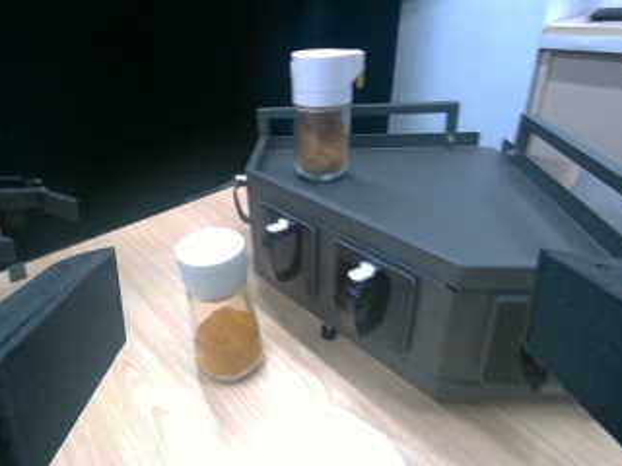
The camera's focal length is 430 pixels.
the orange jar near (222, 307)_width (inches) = 2.0
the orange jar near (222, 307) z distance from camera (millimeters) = 362
